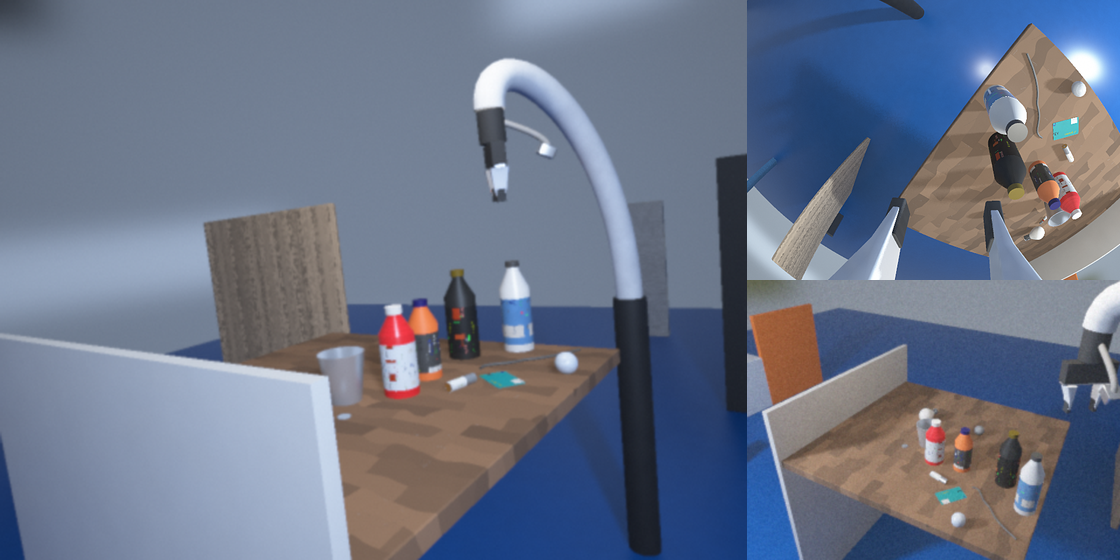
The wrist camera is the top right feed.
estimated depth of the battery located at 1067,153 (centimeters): 40.3
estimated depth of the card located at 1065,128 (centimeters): 39.0
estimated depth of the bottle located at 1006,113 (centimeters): 24.9
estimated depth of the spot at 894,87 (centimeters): 119.1
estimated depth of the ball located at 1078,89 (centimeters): 30.5
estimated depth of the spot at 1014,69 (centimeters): 35.4
